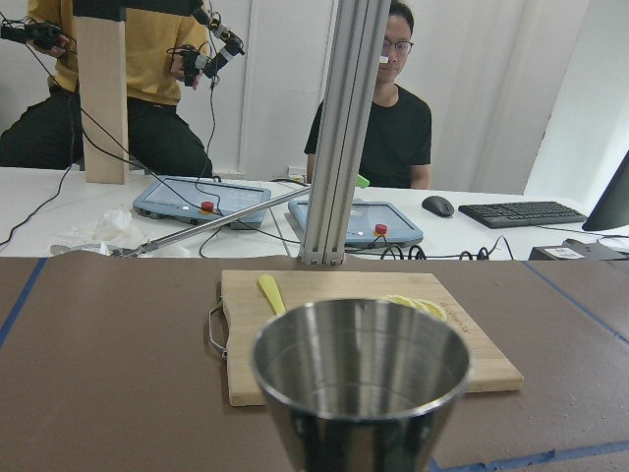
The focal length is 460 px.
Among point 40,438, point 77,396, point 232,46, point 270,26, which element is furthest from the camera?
point 270,26

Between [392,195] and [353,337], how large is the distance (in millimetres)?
1327

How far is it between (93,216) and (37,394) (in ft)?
2.158

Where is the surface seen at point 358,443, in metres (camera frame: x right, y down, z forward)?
(0.009, 0.044, 0.098)

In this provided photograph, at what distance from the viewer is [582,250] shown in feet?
3.483

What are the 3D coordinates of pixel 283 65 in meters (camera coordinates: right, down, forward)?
(-0.168, -0.923, 2.434)

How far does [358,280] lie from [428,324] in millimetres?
524

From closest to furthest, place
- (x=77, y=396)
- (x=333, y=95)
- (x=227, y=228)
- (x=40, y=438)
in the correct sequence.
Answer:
(x=40, y=438)
(x=77, y=396)
(x=333, y=95)
(x=227, y=228)

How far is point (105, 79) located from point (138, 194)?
0.282 metres

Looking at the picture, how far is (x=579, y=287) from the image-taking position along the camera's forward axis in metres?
0.795

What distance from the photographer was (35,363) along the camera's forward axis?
45.4 centimetres

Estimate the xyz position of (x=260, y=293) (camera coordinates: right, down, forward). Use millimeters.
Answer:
(-70, 71, 593)

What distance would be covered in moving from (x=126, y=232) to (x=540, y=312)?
0.756 m

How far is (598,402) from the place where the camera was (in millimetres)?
524

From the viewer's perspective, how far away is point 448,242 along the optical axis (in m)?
1.163

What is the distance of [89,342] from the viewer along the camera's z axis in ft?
1.617

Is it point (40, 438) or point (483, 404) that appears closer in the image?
point (40, 438)

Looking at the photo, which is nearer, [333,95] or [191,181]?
[333,95]

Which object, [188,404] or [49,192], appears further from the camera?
[49,192]

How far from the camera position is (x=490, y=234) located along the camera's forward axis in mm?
1256

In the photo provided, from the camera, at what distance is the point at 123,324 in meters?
0.528

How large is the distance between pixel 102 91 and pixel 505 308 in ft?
3.314

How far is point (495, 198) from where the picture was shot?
155.7 cm
